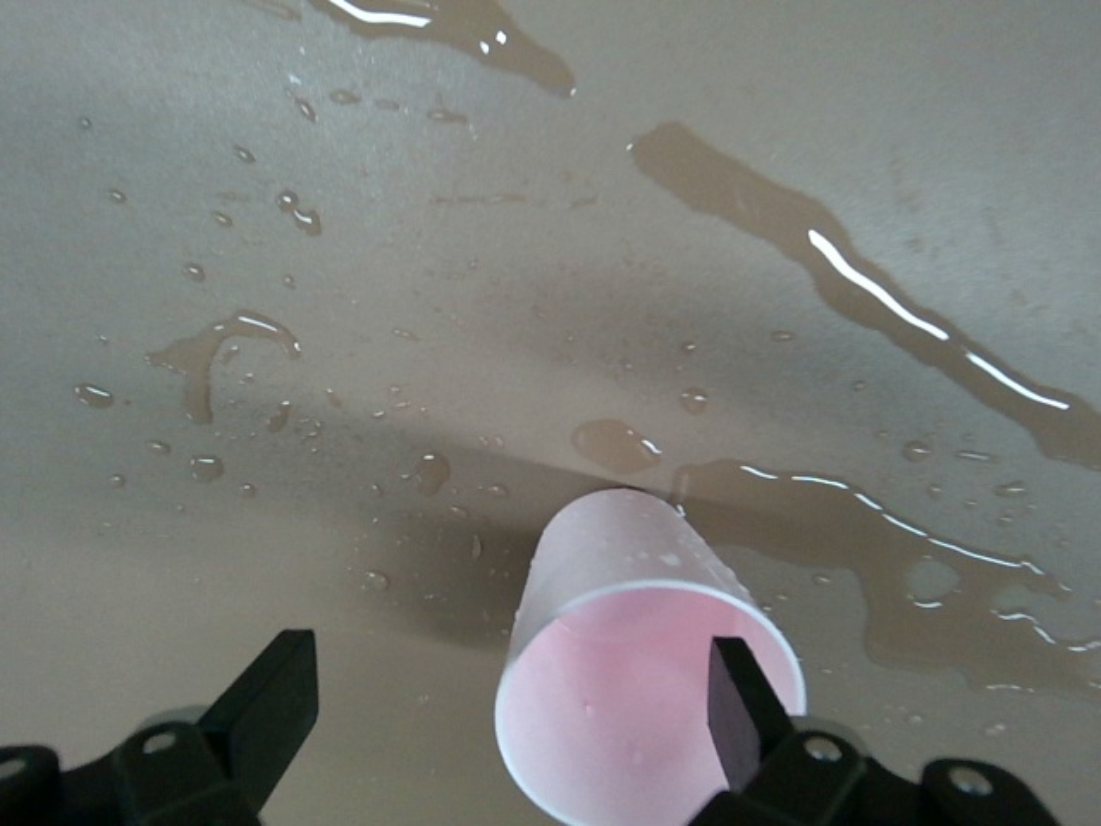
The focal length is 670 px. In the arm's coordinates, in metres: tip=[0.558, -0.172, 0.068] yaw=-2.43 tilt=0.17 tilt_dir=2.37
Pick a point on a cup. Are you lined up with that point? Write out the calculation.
Cup: at (606, 744)
Spot straight below the gripper: (513, 672)
Offset right in the image: about 0.025 m
Offset up in the image: about -0.046 m
Image right, in the arm's axes = (cos(yaw), sin(yaw)) = (cos(-2.43), sin(-2.43)) = (-0.757, -0.653)
Image up, in the arm's axes = (-sin(yaw), cos(yaw)) = (0.653, -0.757)
Move = offset right * image right + offset up * image up = 0.025 * (-0.757, -0.653) + (-0.046) * (0.653, -0.757) = (-0.049, 0.018) m
Goal = tip + move = (0.558, -0.172) + (-0.049, 0.018) = (0.509, -0.154) m
Distance to move = sqrt((-0.049)^2 + 0.018^2) = 0.052 m
Lined up (within 0.02 m)? 0.052 >= 0.02, so no
